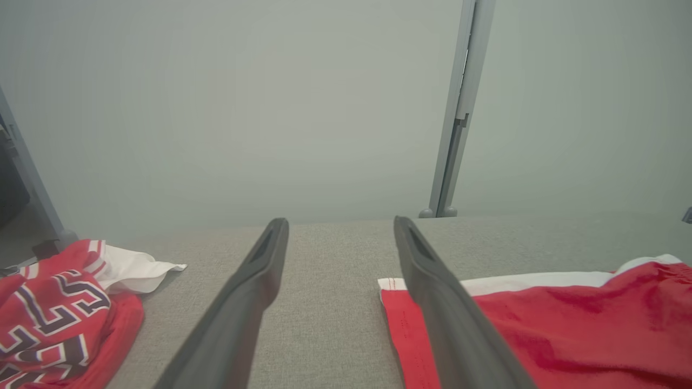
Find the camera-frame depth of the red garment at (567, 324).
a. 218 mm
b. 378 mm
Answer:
a. 218 mm
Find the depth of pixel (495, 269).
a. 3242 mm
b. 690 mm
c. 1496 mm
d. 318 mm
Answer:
d. 318 mm
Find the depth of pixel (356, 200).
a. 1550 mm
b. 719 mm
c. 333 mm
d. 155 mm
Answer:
b. 719 mm
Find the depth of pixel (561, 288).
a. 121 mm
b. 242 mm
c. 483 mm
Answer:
b. 242 mm
